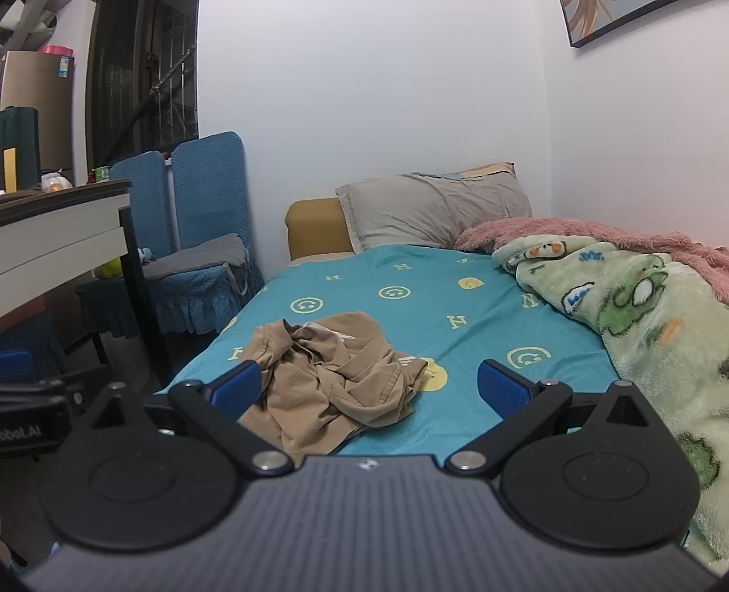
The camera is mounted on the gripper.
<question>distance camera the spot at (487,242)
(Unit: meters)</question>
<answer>1.011 m</answer>
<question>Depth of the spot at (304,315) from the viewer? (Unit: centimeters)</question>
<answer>66.5 cm</answer>
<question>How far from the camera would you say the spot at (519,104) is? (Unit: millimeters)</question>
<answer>1123 mm</answer>
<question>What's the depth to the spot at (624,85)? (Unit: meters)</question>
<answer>0.631 m</answer>
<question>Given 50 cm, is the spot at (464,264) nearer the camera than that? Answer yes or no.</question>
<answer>No</answer>
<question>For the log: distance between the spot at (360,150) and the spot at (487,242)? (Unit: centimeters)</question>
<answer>63.0 cm</answer>
